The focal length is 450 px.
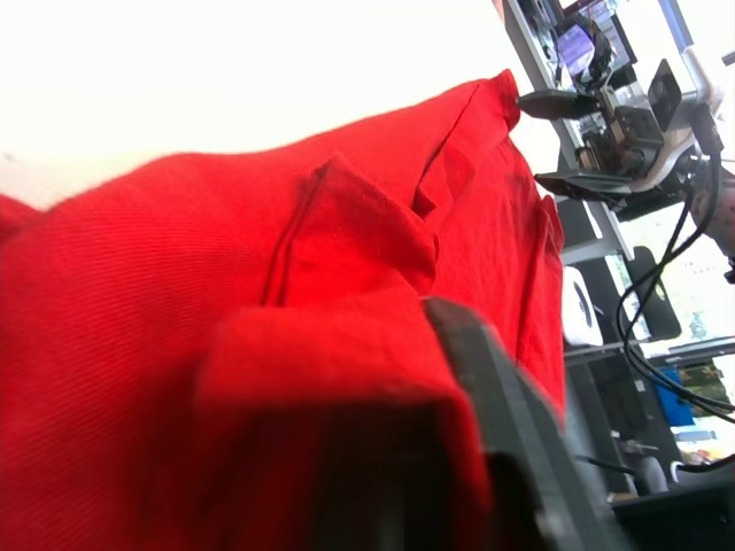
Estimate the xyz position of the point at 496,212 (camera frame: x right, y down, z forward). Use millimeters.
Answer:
(82, -39, 287)

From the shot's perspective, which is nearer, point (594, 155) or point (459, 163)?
point (459, 163)

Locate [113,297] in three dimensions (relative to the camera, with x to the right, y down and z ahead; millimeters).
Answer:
(-40, 4, 70)

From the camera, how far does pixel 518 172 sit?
0.337m

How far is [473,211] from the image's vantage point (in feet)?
0.867

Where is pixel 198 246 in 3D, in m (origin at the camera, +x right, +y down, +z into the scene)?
(-0.031, -0.005, 0.081)

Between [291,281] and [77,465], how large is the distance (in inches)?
2.02

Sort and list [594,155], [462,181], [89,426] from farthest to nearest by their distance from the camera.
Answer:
1. [594,155]
2. [462,181]
3. [89,426]

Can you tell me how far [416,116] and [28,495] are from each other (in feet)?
0.729

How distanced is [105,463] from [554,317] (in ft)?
0.907

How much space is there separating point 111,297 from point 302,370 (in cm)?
3.2

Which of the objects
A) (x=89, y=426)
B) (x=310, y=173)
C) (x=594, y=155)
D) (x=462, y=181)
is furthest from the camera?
(x=594, y=155)

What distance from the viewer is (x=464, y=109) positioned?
0.937 ft

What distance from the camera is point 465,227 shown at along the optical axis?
0.248 m

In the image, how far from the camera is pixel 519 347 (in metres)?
0.245

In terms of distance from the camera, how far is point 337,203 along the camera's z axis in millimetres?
123

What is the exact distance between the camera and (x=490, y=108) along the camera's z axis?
0.326 m

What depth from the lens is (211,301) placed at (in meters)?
0.081

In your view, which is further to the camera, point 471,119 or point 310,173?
point 471,119

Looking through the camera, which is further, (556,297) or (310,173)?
(556,297)

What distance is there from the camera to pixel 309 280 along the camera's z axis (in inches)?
4.21

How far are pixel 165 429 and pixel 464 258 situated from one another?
18.1 centimetres

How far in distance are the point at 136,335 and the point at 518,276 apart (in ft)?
0.824
